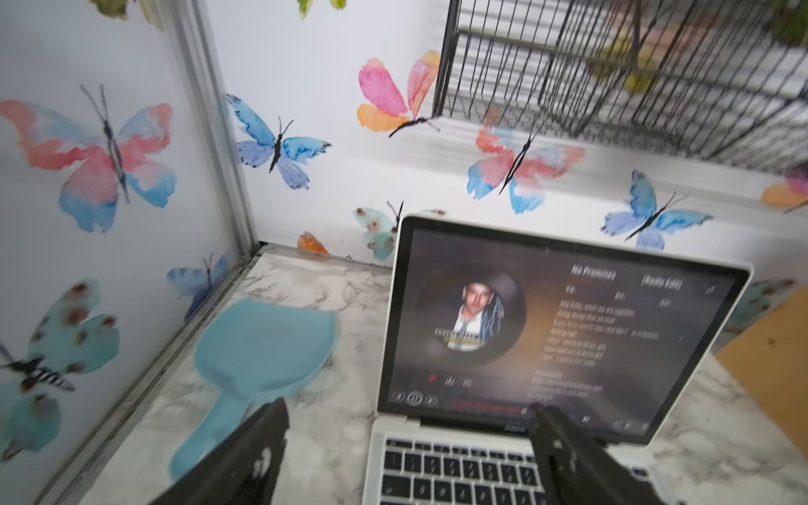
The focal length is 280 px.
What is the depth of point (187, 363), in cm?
30.9
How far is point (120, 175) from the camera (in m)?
0.31
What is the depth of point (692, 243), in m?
0.43
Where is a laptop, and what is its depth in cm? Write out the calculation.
Position in the image: (523, 320)
Edge pixels: (383, 358), (677, 398)
Span in pixels = sqrt((677 - 383)**2 + (398 - 358)**2) = 297 px
True span ~ 29.4 cm
Distance from the camera = focal length * true span / span in pixels = 280 * 29.4 / 297 = 27.7 cm
